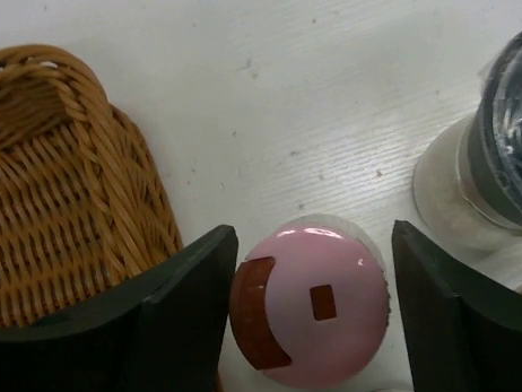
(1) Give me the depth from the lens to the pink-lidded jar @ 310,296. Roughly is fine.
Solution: Around 12 centimeters
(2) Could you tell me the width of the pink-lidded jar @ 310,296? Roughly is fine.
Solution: Around 4 centimeters
